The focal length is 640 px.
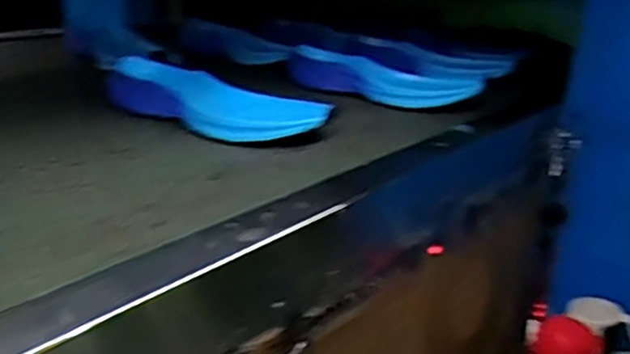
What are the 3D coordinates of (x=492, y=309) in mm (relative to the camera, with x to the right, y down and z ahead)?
(222, 165, 803)

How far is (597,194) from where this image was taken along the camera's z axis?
0.86m

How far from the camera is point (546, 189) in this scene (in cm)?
86.4

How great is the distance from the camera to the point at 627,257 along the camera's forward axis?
908mm

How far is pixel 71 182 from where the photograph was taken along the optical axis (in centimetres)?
48.9

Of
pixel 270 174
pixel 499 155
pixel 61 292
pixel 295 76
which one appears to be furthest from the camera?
pixel 295 76

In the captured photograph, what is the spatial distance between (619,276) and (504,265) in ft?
0.78

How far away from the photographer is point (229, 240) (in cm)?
39.8

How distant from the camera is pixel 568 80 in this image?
868mm

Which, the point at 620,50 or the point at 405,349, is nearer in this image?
the point at 405,349

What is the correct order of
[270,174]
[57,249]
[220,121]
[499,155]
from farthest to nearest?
[499,155] → [220,121] → [270,174] → [57,249]

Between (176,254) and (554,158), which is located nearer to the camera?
(176,254)

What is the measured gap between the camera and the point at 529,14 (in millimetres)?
882

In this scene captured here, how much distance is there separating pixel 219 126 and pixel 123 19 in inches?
36.11

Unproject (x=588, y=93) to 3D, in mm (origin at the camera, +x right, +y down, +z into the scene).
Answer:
(358, -110, 842)

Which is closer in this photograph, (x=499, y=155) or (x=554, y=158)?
(x=499, y=155)

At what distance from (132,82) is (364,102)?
286 millimetres

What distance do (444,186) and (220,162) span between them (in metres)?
0.24

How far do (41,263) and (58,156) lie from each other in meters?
0.19

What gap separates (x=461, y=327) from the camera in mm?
733

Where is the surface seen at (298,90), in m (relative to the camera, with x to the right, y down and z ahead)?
(-0.022, -0.116, 0.857)

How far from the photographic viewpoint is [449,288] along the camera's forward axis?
69.2cm

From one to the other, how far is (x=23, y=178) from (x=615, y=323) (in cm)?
65.3
